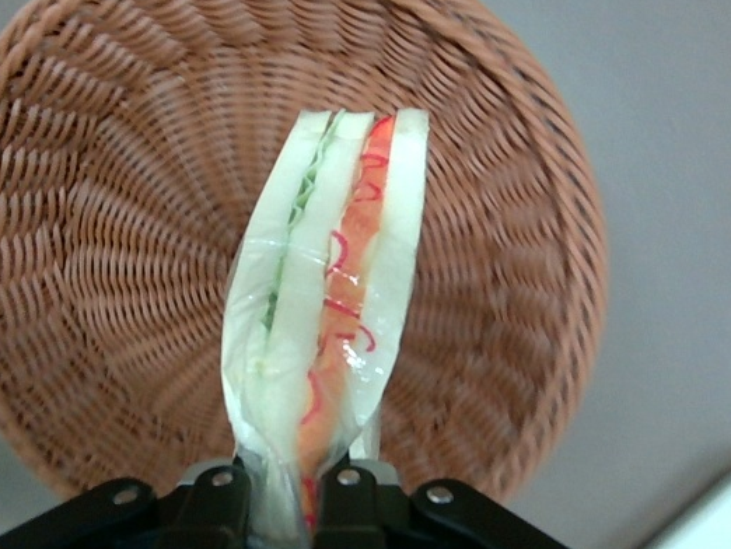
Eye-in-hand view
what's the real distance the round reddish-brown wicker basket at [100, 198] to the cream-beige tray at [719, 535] The distance is about 38.0 cm.
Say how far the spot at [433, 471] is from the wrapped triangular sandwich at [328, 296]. Approximately 15.1 cm.
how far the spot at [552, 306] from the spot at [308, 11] They're about 15.9 cm apart.
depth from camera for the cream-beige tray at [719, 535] Depth: 31.4 cm.
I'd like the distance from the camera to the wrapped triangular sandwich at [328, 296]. It's 15.1 cm away.
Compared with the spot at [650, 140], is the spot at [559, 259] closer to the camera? yes
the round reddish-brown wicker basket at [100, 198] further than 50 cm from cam no
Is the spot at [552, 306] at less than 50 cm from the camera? yes
